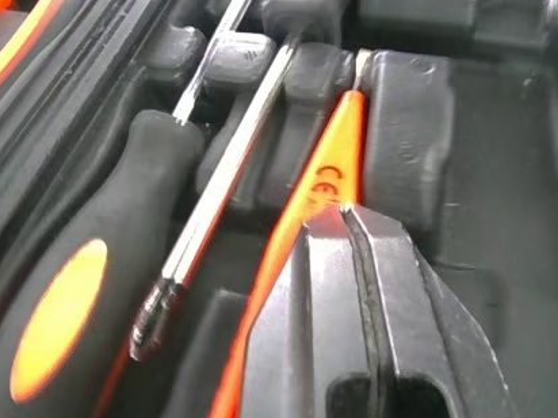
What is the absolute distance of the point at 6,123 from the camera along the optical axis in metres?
0.12

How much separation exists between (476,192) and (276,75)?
0.06 m

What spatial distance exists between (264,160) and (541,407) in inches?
3.07

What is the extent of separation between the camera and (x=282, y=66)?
13.7cm

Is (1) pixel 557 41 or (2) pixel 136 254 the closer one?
(2) pixel 136 254

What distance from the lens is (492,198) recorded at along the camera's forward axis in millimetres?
128

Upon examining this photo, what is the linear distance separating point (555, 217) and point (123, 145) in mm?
105

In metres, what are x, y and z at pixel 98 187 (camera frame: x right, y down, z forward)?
(-0.042, -0.005, 0.125)

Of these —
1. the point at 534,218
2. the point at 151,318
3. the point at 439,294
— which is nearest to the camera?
the point at 439,294

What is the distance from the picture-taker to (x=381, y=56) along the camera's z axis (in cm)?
13.5

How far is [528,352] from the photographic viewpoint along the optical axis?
0.10 metres

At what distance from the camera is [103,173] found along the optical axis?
0.415 feet

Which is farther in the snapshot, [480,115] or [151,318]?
[480,115]

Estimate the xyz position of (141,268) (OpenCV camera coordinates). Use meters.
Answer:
(-0.027, 0.012, 0.107)

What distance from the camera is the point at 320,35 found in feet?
0.47

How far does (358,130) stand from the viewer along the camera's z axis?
125 mm

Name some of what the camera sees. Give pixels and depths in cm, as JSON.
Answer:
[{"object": "slim orange tester", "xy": [321, 173], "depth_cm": 11.8}]

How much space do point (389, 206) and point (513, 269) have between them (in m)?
0.03
